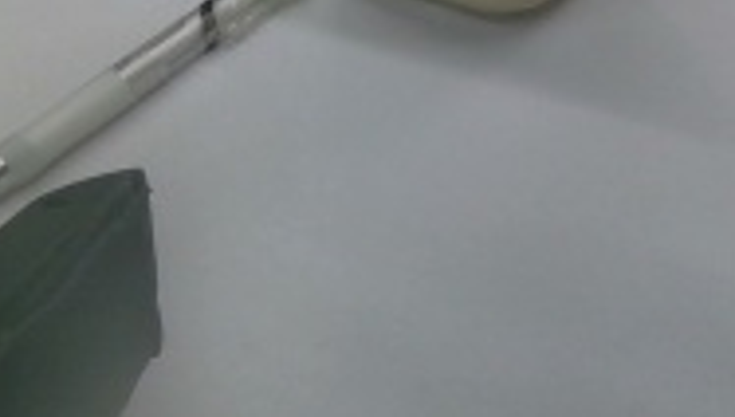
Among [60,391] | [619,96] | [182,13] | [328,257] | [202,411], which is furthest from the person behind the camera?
[182,13]

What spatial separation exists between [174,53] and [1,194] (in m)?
0.061

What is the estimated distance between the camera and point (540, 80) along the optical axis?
23.6 cm

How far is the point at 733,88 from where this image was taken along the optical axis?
22.8 centimetres

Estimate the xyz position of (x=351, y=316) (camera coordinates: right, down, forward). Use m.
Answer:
(-0.003, 0.023, 0.184)

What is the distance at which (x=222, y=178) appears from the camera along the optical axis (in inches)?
8.55

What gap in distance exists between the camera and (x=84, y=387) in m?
0.079

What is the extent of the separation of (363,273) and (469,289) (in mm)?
24

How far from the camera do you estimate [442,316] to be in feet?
0.597

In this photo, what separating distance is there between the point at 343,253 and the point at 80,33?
127 mm

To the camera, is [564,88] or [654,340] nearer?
[654,340]

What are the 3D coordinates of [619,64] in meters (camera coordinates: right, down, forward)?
(0.073, -0.041, 0.239)

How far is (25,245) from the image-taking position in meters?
0.079

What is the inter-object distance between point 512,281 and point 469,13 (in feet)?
0.353

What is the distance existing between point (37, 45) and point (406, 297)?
150 millimetres

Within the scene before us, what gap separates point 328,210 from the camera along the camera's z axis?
206mm

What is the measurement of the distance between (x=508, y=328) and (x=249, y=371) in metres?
0.053

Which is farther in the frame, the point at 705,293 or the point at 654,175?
the point at 654,175

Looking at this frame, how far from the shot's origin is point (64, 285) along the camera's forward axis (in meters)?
0.075

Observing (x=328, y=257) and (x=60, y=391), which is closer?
(x=60, y=391)

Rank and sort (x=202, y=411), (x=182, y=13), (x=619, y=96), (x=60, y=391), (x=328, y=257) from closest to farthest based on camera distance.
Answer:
(x=60, y=391) < (x=202, y=411) < (x=328, y=257) < (x=619, y=96) < (x=182, y=13)

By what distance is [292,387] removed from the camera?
0.173 metres

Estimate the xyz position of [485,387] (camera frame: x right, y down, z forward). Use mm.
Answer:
(24, 35, 169)
